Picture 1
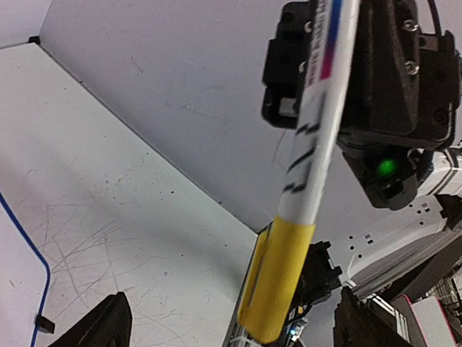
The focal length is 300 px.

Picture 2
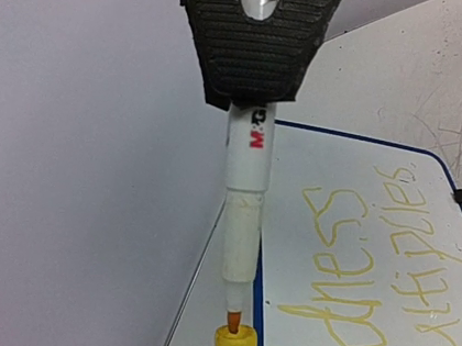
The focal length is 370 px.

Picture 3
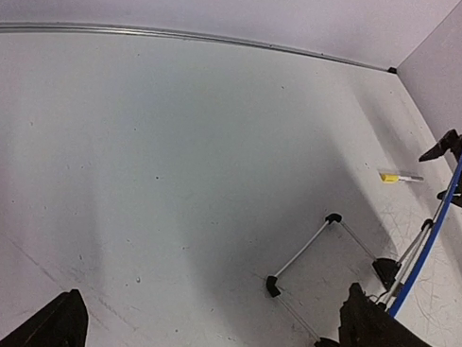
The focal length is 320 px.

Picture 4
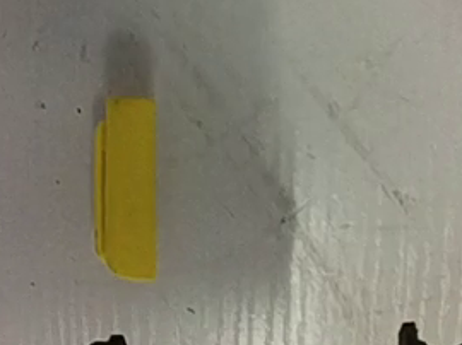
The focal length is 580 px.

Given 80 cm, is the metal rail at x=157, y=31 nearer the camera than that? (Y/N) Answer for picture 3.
Y
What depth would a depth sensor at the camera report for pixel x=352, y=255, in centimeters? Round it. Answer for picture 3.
43
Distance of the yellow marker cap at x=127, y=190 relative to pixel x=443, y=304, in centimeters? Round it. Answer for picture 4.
9
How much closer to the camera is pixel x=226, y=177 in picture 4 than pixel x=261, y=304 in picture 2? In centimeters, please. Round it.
7
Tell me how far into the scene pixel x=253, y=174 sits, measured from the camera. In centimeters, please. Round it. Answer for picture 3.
43
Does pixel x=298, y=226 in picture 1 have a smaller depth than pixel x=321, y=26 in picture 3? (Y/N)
Y
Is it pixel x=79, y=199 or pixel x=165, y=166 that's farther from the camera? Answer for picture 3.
pixel x=165, y=166
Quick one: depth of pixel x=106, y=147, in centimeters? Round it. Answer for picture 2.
63
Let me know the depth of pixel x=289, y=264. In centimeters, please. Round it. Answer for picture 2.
24
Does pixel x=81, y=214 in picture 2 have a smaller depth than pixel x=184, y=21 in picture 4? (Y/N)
N
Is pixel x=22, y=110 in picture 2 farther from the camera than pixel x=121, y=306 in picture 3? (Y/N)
Y
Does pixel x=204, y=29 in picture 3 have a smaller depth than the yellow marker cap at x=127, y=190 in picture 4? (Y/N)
N
